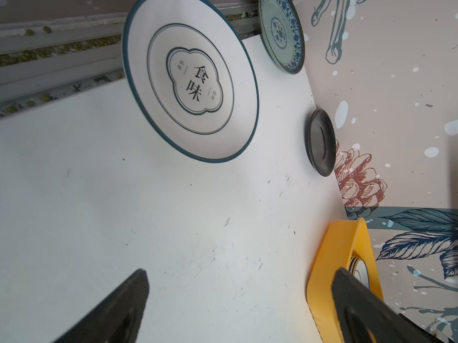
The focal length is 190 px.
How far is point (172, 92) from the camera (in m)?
0.205
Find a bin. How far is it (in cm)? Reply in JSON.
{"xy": [340, 253], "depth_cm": 39.4}
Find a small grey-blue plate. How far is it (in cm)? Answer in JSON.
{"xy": [282, 32], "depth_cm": 37.8}
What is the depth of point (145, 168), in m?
0.186
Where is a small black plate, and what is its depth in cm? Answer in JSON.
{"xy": [320, 142], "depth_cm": 47.7}
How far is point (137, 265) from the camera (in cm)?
17.6
